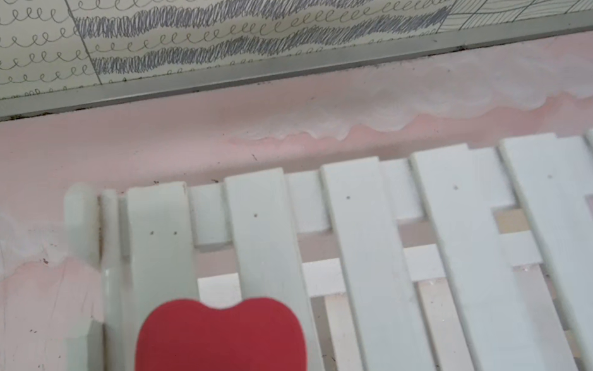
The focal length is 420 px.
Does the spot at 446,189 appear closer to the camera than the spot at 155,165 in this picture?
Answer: yes
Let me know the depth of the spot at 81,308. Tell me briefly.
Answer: Depth: 36.7cm.
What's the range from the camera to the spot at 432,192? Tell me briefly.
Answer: Roughly 14.5cm.
